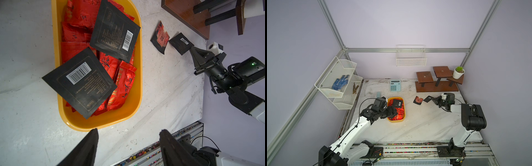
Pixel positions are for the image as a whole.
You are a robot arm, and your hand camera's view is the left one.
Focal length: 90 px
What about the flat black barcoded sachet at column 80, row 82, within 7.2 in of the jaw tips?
Yes

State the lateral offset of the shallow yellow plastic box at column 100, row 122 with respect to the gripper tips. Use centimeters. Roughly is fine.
About 6 cm to the left.

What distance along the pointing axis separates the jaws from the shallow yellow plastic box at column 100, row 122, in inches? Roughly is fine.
3 in along the approach axis.

